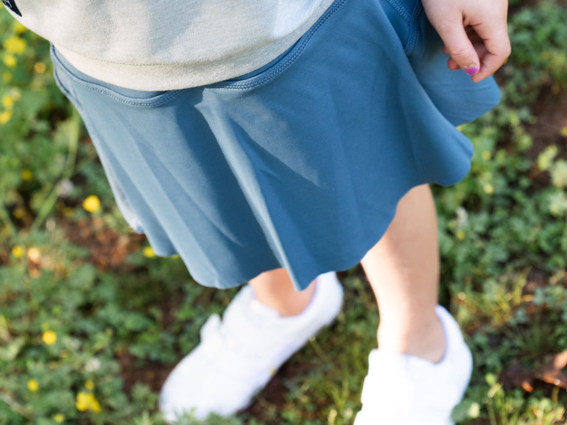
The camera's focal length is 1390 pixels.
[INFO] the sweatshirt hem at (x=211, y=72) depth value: 100.6 centimetres
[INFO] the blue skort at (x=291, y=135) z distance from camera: 105.7 centimetres
